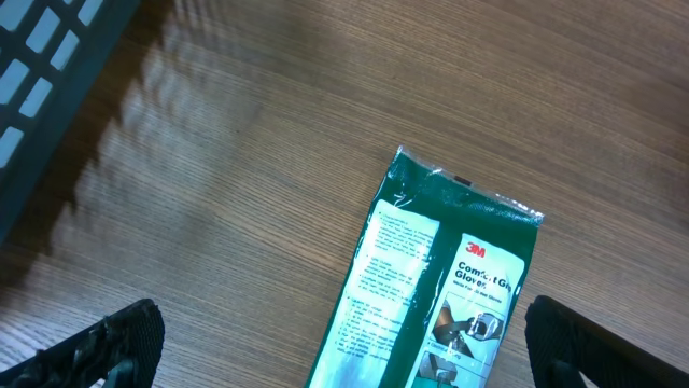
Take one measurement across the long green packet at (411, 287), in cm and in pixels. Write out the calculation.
True size ≈ 13.0 cm
Endpoints: (350, 265), (509, 323)
Size in the image = √((509 − 350)² + (323 − 265)²) = 169 px
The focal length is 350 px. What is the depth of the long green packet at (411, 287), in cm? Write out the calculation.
Depth = focal length × true size / size in the image = 350 × 13.0 / 169 = 26.9 cm
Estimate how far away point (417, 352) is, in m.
0.257
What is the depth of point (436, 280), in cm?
26.4
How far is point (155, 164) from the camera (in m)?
0.274
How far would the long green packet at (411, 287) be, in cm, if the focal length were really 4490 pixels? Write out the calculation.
Depth = focal length × true size / size in the image = 4490 × 13.0 / 169 = 345.4 cm
